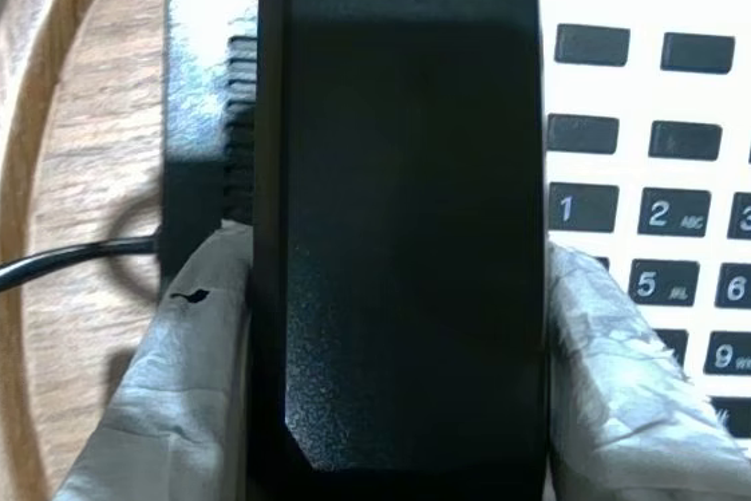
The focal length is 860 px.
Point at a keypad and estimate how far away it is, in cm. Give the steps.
Location: (675, 208)
Endpoints: (642, 210), (707, 214)
Size in pixels = √((707 − 642)² + (214 − 210)²) = 65 px
True size ≈ 1.4 cm
Depth = focal length × true size / size in pixels = 860 × 1.4 / 65 = 18.5 cm
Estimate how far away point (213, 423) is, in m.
0.096
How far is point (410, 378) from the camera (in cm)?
11.2
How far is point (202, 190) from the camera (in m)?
0.182
